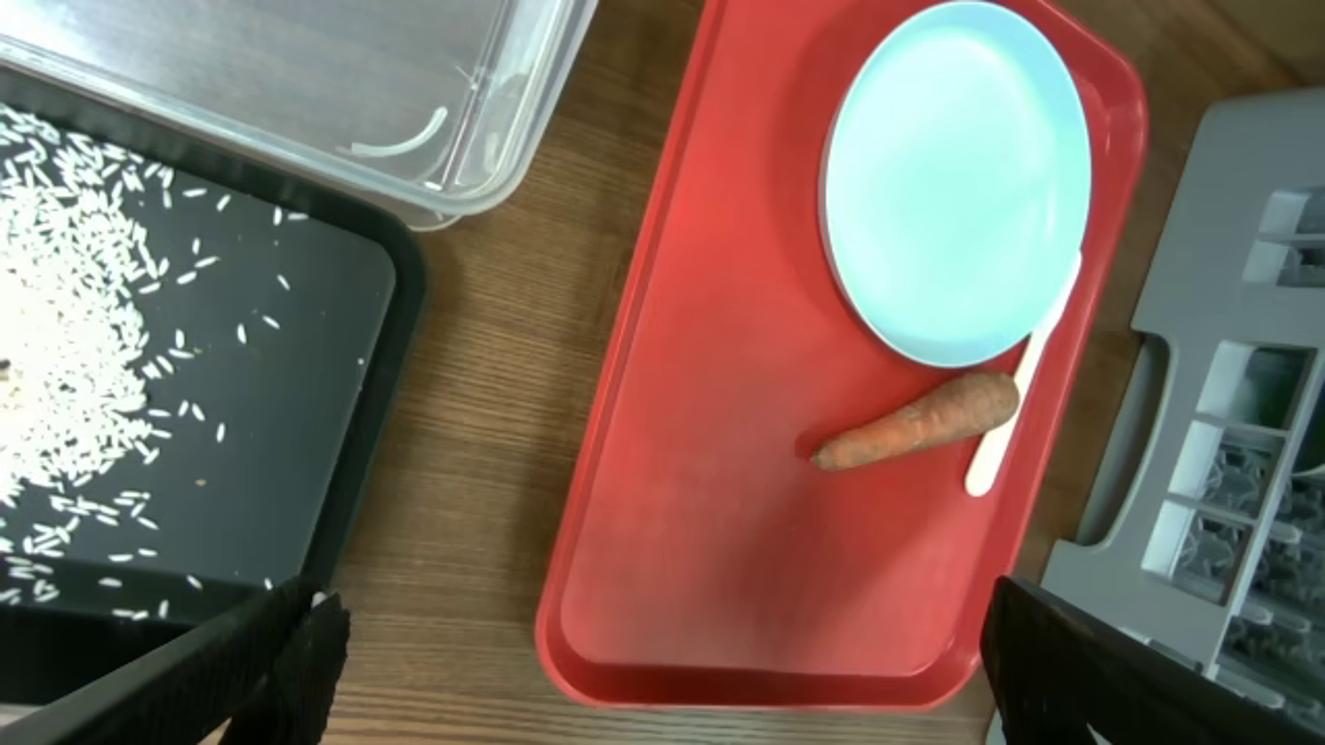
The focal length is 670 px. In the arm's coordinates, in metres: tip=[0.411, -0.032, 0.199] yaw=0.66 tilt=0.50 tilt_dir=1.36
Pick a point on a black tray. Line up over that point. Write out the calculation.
Black tray: at (297, 385)
Where the gripper would land: (473, 387)
Gap right in the image ≈ -0.068 m
Gap up in the image ≈ 0.004 m
Image right, in the arm's axes = (cos(yaw), sin(yaw)) = (cos(0.66), sin(0.66)) = (0.790, 0.613)
Image up, in the arm's axes = (-sin(yaw), cos(yaw)) = (-0.613, 0.790)
Move = gap right * image right + gap up * image up = -0.068 * (0.790, 0.613) + 0.004 * (-0.613, 0.790) = (-0.056, -0.039) m
Goal = tip + move = (0.411, -0.032) + (-0.056, -0.039) = (0.355, -0.071) m
Length of the move = sqrt((-0.056)^2 + (-0.039)^2) = 0.068 m
Lined up before the move (within 0.02 m)? 0.068 >= 0.02, so no
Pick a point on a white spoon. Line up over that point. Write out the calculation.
White spoon: at (986, 462)
Where the gripper would land: (473, 387)
Gap right in the image ≈ 0.296 m
Gap up in the image ≈ -0.061 m
Image right, in the arm's axes = (cos(yaw), sin(yaw)) = (cos(0.66), sin(0.66)) = (0.790, 0.613)
Image up, in the arm's axes = (-sin(yaw), cos(yaw)) = (-0.613, 0.790)
Move = gap right * image right + gap up * image up = 0.296 * (0.790, 0.613) + (-0.061) * (-0.613, 0.790) = (0.271, 0.133) m
Goal = tip + move = (0.411, -0.032) + (0.271, 0.133) = (0.682, 0.101) m
Length of the move = sqrt(0.271^2 + 0.133^2) = 0.302 m
Lined up before the move (within 0.02 m)? 0.302 >= 0.02, so no
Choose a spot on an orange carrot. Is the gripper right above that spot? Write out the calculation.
Orange carrot: at (974, 402)
Where the gripper would land: (473, 387)
Gap right in the image ≈ 0.254 m
Gap up in the image ≈ -0.017 m
Image right, in the arm's axes = (cos(yaw), sin(yaw)) = (cos(0.66), sin(0.66)) = (0.790, 0.613)
Image up, in the arm's axes = (-sin(yaw), cos(yaw)) = (-0.613, 0.790)
Move = gap right * image right + gap up * image up = 0.254 * (0.790, 0.613) + (-0.017) * (-0.613, 0.790) = (0.211, 0.142) m
Goal = tip + move = (0.411, -0.032) + (0.211, 0.142) = (0.622, 0.110) m
Length of the move = sqrt(0.211^2 + 0.142^2) = 0.254 m
Lined up (within 0.02 m)? 0.254 >= 0.02, so no
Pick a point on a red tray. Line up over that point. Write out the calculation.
Red tray: at (767, 582)
Where the gripper would land: (473, 387)
Gap right in the image ≈ 0.149 m
Gap up in the image ≈ -0.114 m
Image right, in the arm's axes = (cos(yaw), sin(yaw)) = (cos(0.66), sin(0.66)) = (0.790, 0.613)
Image up, in the arm's axes = (-sin(yaw), cos(yaw)) = (-0.613, 0.790)
Move = gap right * image right + gap up * image up = 0.149 * (0.790, 0.613) + (-0.114) * (-0.613, 0.790) = (0.188, 0.001) m
Goal = tip + move = (0.411, -0.032) + (0.188, 0.001) = (0.599, -0.031) m
Length of the move = sqrt(0.188^2 + 0.001^2) = 0.188 m
Lined up before the move (within 0.02 m)? 0.188 >= 0.02, so no
